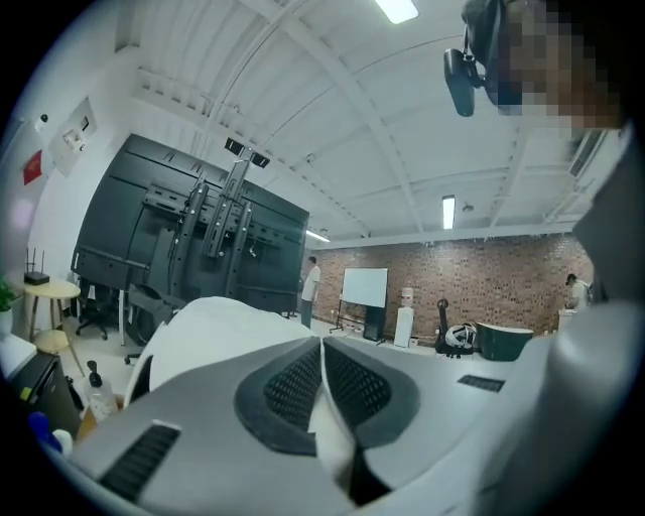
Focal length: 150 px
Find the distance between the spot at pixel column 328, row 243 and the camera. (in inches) 224.0 inches
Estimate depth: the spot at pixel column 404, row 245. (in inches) 156.0 inches
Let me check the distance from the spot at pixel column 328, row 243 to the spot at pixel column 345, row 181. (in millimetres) 3244 millimetres
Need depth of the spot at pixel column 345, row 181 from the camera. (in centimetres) 257.1 centimetres
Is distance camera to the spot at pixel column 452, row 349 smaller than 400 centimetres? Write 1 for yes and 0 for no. 1
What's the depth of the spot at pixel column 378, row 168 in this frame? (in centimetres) 210.9 centimetres
